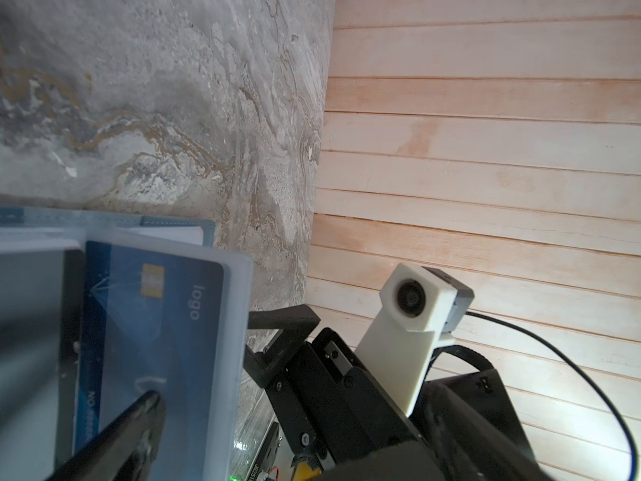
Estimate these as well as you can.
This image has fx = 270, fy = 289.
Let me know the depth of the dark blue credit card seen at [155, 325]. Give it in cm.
The dark blue credit card seen at [155, 325] sits about 9.0 cm away.

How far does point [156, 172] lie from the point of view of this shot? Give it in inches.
I'd estimate 5.0 in.

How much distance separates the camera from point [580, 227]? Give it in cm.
Approximately 50.6 cm.

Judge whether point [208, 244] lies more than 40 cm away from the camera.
no

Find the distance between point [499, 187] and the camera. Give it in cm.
Point [499, 187] sits about 51.3 cm away.

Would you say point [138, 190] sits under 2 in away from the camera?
no

